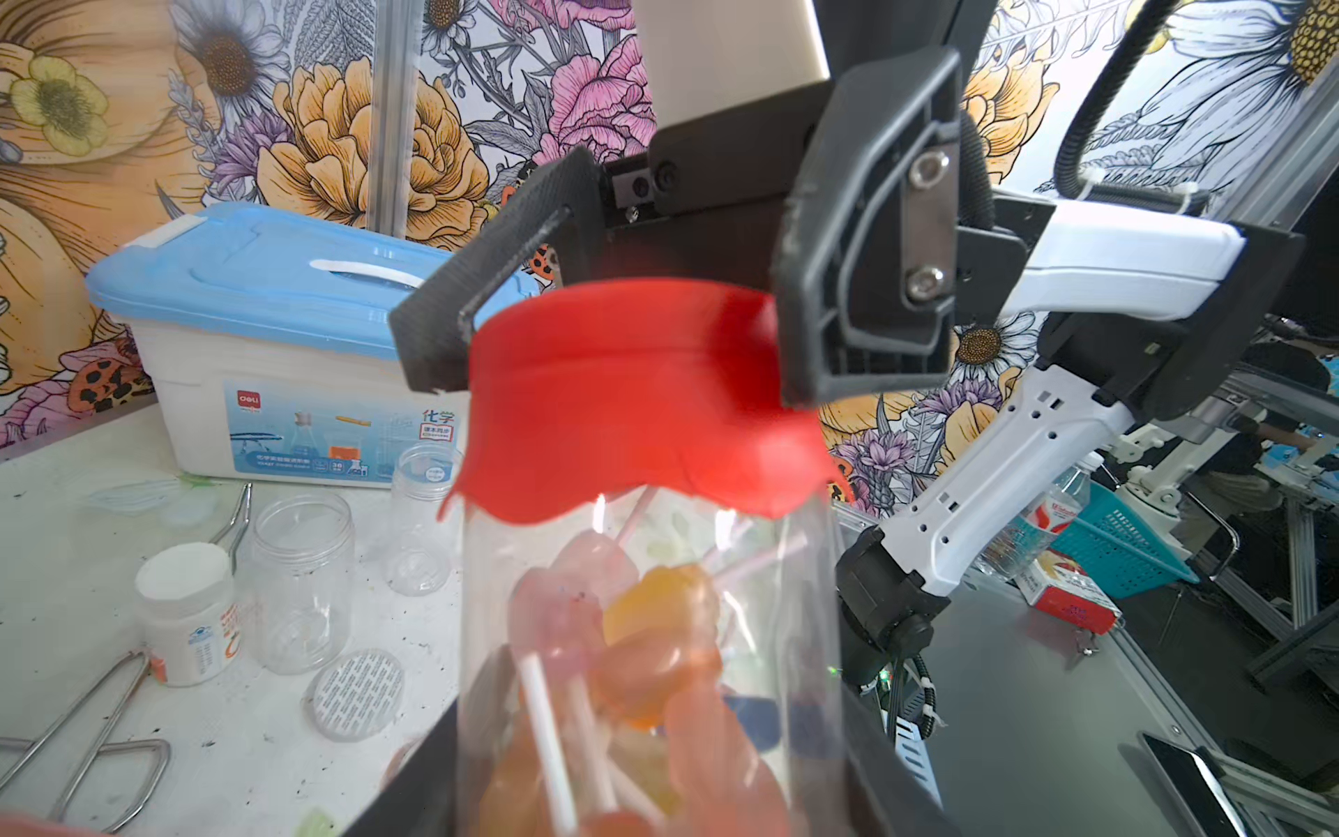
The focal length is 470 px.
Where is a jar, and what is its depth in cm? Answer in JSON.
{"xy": [300, 568], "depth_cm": 28.8}
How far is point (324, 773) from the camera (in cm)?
29.9
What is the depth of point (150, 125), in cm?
43.4
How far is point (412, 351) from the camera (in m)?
0.085
